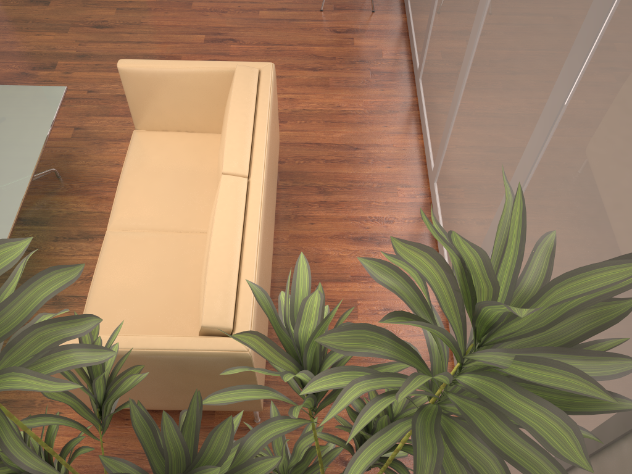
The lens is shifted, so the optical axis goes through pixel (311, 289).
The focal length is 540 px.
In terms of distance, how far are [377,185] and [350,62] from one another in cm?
130

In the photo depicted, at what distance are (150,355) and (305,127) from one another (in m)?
2.35

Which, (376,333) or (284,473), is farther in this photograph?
(284,473)

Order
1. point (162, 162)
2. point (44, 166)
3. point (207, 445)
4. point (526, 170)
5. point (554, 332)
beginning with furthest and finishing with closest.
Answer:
point (44, 166) > point (162, 162) > point (526, 170) > point (207, 445) > point (554, 332)

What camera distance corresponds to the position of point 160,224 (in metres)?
2.88

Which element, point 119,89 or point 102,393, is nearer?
point 102,393

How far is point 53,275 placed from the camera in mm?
1203

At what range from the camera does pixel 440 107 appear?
3320mm

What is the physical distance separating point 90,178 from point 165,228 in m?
1.08

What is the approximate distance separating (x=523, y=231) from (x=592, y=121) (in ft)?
3.02

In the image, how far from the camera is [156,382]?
7.50 feet

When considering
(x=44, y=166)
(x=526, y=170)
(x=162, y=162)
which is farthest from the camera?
(x=44, y=166)

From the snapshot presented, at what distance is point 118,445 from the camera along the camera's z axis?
2661mm

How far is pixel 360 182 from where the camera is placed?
3605 millimetres

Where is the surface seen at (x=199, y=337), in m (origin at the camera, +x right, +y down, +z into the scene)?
(-0.43, 0.18, 2.09)

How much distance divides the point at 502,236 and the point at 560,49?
105cm

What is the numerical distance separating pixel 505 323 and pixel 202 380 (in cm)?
153

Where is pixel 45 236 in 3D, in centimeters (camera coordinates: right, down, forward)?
(-163, -33, 333)

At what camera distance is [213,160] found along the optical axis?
123 inches

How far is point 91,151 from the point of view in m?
3.73

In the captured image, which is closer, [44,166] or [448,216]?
[448,216]

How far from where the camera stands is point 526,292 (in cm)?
108

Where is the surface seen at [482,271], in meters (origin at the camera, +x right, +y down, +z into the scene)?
(0.27, -0.03, 0.86)
